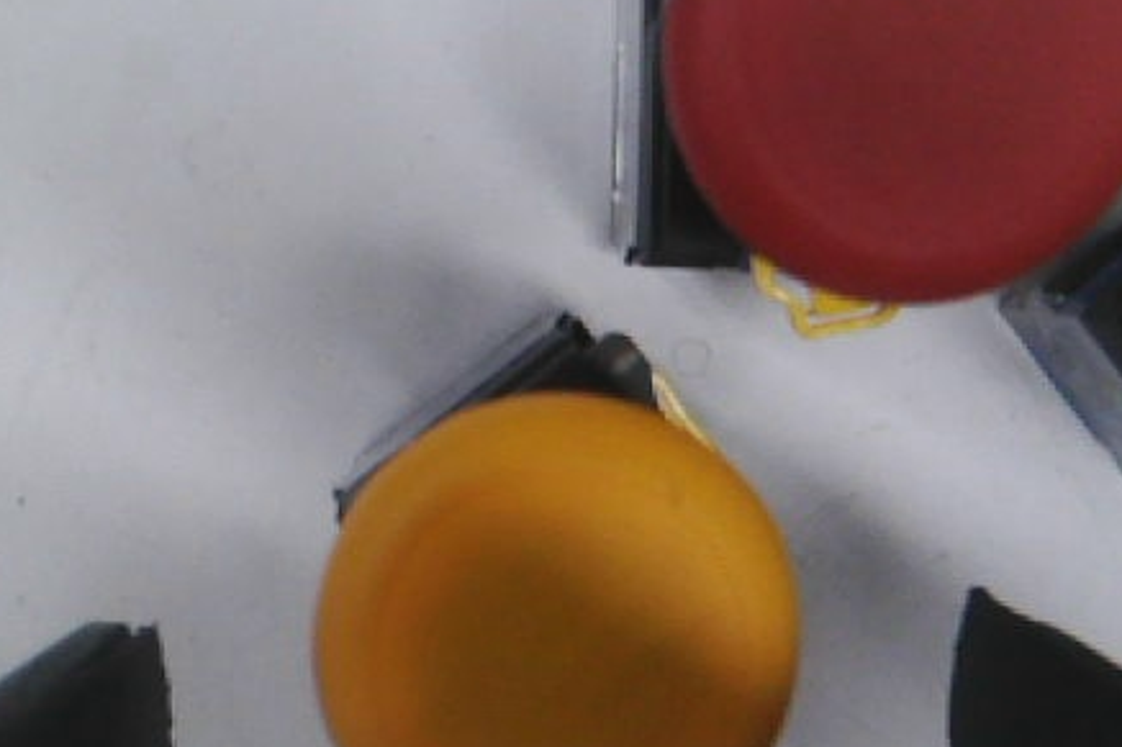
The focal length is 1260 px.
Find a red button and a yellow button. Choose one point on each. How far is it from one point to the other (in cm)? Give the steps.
Red button: pixel (917, 42), depth ≈ 9.4 cm
Yellow button: pixel (558, 607), depth ≈ 9.6 cm
Gap in the image plane ≈ 5.0 cm
Depth gap = 9.6 - 9.4 = 0.2 cm
Total distance = √(gap in the image plane² + depth gap²) = √(5.0² + 0.2²) = 5.0 cm
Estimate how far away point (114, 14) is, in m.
0.161
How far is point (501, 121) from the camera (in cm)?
16.6
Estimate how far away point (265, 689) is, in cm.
17.3
